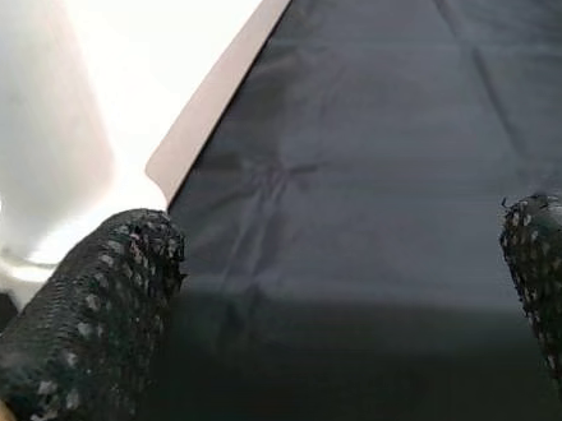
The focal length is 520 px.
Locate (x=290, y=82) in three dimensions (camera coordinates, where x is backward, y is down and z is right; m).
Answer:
(-0.324, -0.081, 0.006)

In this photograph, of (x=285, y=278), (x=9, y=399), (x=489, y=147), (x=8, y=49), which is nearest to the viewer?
(x=9, y=399)

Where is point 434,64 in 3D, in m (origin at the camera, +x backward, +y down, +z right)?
(-0.342, -0.098, 0.103)

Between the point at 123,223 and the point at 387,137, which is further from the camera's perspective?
the point at 387,137

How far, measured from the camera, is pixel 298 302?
179mm

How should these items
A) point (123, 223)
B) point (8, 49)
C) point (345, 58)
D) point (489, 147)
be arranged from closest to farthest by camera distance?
point (123, 223) → point (8, 49) → point (489, 147) → point (345, 58)

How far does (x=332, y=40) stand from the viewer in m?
0.380

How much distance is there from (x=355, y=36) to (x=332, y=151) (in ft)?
0.545

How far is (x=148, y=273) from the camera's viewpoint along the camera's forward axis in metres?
0.086

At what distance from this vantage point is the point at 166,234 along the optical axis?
0.095 metres

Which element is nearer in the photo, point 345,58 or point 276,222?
point 276,222

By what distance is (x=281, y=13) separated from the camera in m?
0.426

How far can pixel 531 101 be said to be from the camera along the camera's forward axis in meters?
0.296

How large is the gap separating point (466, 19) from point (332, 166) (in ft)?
0.809

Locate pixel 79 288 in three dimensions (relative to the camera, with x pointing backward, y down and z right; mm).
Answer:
(-69, 10, -26)

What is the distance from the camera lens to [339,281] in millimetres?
185

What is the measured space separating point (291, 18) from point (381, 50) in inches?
3.89

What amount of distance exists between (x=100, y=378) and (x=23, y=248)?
117 mm

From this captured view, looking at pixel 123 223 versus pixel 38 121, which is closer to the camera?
pixel 123 223

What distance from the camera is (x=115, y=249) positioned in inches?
3.10

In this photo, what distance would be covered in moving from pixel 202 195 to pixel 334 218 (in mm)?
58

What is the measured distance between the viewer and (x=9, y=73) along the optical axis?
0.135 meters
